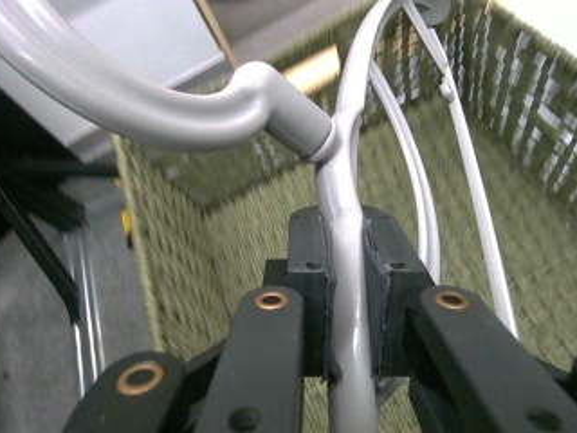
Between the spot at column 22, row 379 and the spot at column 159, row 403, the one more in the foreground is the spot at column 159, row 403.
The camera sees the spot at column 229, row 311 at a depth of 30.4 cm.
The camera depth at the spot at column 469, row 211 is 28.8 cm.
For the spot at column 512, row 69 versus the spot at column 201, row 156, the deeper object is the spot at column 201, row 156.
The estimated depth of the spot at column 417, row 379 from the camera is 7.4 cm.
